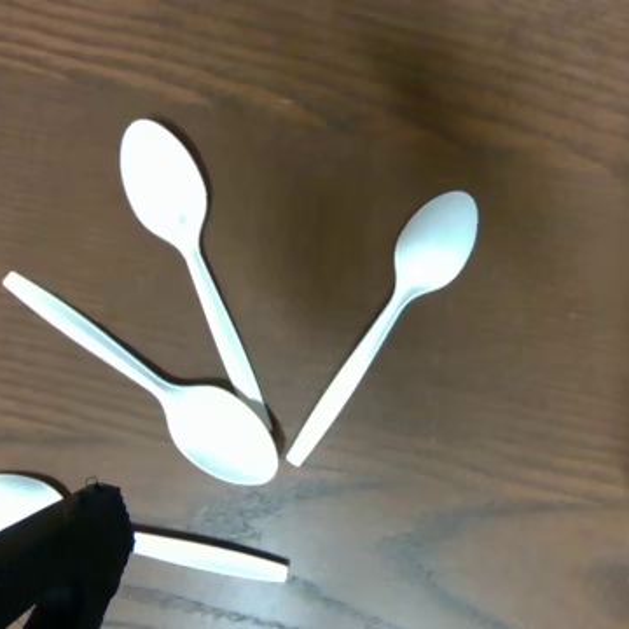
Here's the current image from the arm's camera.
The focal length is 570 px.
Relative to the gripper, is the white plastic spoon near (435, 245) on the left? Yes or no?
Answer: no
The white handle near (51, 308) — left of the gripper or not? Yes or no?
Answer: yes
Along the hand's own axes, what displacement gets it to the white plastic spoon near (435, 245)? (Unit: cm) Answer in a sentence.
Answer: You'd move 2.6cm right, 2.8cm down and 21.8cm forward.
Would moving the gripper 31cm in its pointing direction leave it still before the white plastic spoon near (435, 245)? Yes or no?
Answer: no
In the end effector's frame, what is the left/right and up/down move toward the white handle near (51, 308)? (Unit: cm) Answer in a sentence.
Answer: Move 16.9cm left and 5.0cm down.
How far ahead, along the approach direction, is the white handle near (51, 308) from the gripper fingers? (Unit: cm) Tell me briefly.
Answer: 18.7cm or so.
